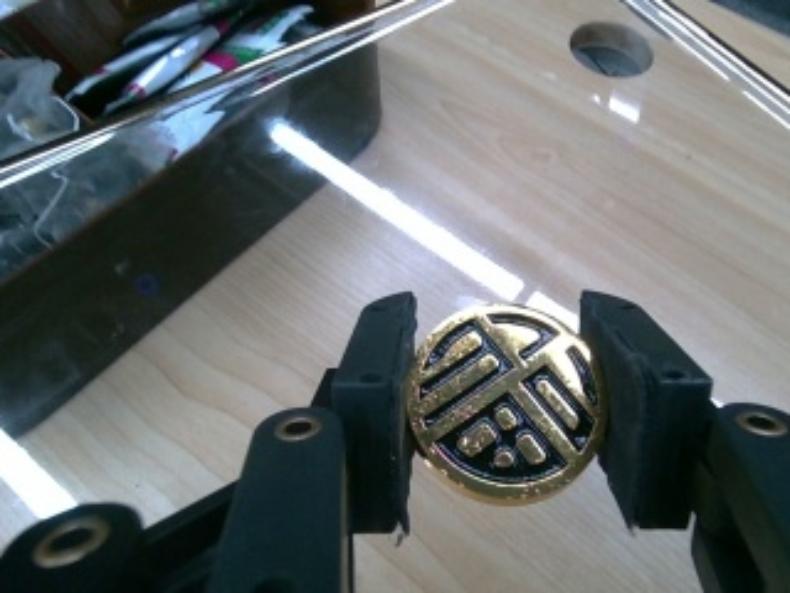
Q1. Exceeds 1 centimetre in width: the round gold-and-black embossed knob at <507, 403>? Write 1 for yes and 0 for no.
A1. 1

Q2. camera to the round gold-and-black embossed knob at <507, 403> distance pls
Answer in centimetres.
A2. 8.7 centimetres.

